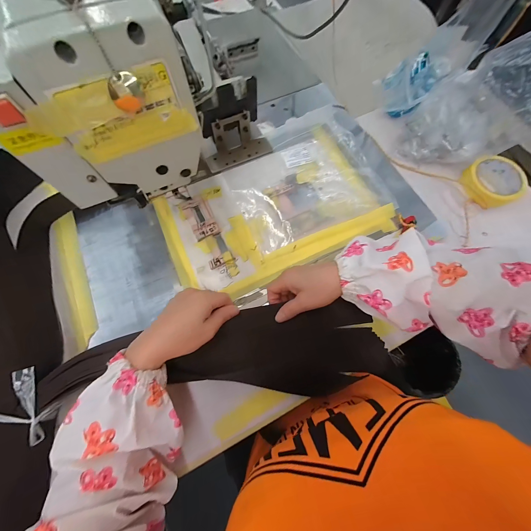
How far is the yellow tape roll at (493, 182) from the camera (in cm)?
41.7
